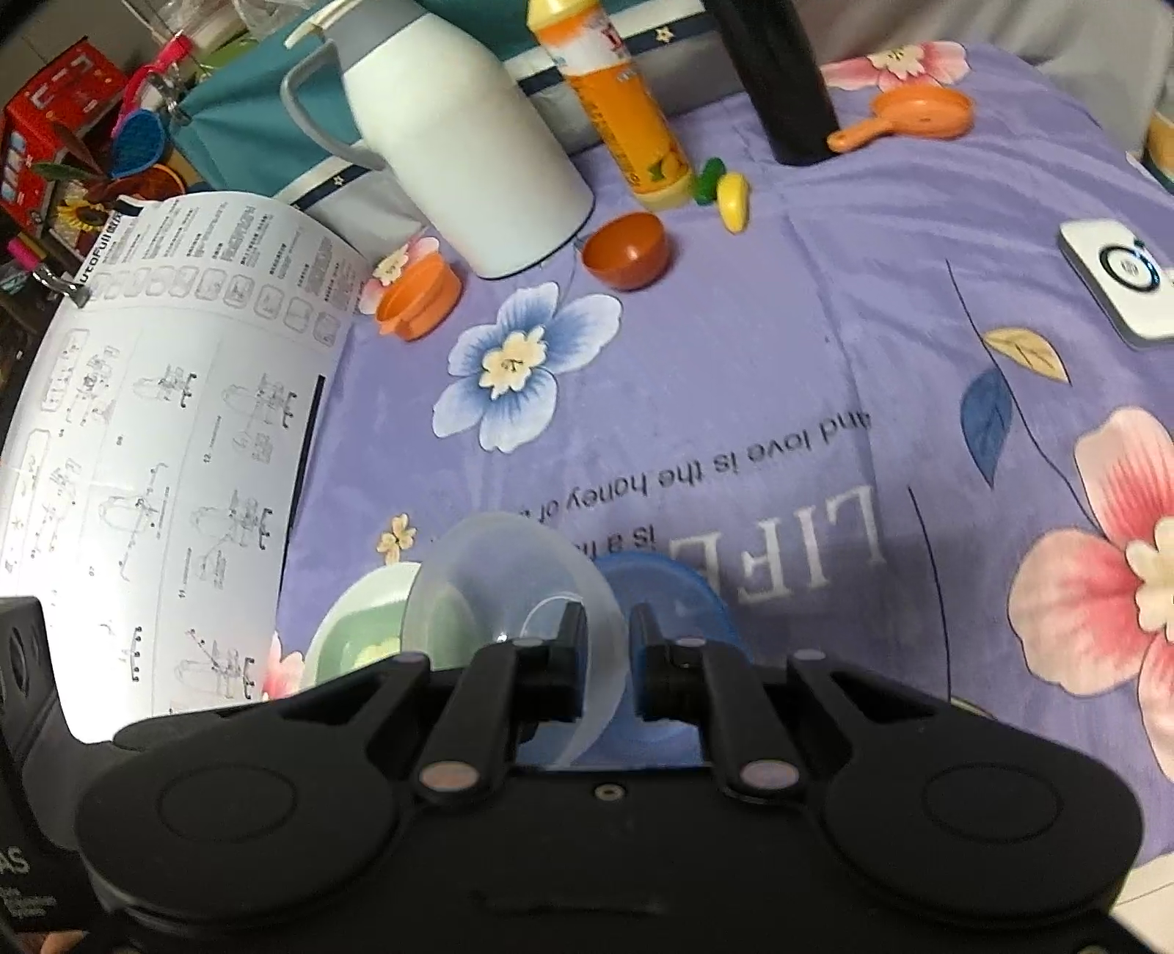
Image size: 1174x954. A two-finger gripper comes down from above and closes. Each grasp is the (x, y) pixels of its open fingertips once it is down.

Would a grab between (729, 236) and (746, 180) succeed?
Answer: Yes

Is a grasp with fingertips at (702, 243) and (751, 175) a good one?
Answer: Yes

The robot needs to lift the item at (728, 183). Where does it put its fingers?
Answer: [[712, 215], [763, 205]]

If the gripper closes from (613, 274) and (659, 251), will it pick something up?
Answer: No

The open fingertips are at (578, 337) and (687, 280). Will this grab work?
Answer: No

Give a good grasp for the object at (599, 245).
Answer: [[586, 293], [685, 236]]

